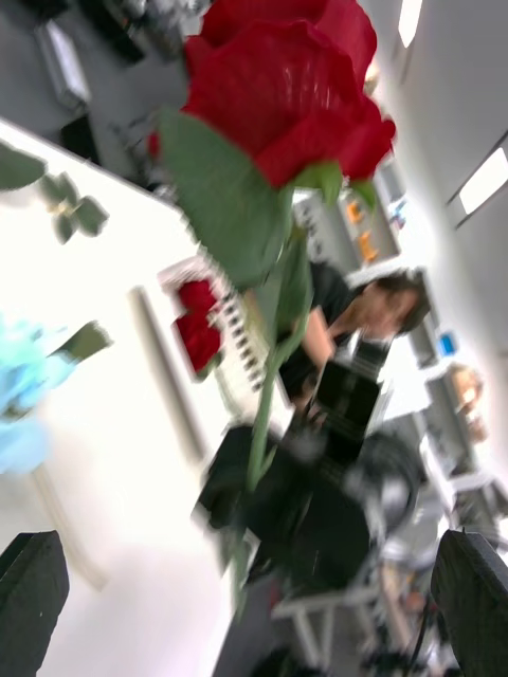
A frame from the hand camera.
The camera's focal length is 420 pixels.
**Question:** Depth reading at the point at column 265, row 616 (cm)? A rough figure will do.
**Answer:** ~250 cm

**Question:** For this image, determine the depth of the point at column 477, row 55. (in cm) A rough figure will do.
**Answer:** ~358 cm

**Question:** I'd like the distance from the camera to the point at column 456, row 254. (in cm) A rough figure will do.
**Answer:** ~486 cm

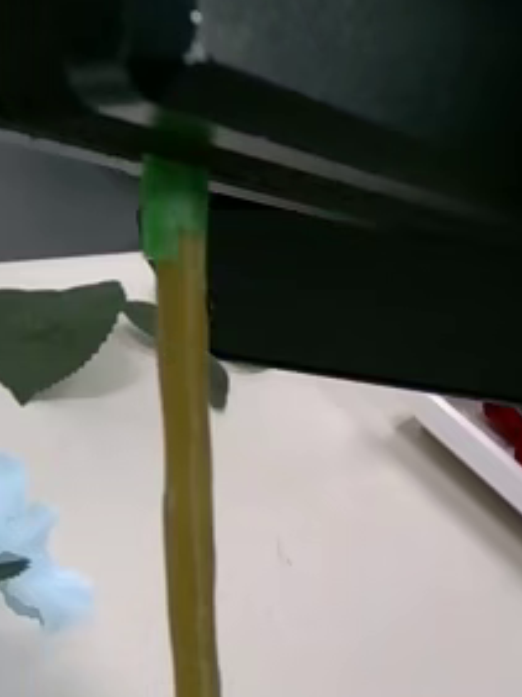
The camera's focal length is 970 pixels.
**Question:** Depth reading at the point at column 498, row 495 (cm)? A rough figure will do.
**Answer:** ~67 cm

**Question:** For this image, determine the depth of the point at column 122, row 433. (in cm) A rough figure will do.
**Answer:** ~52 cm

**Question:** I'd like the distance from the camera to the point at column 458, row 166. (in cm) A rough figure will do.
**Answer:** ~7 cm

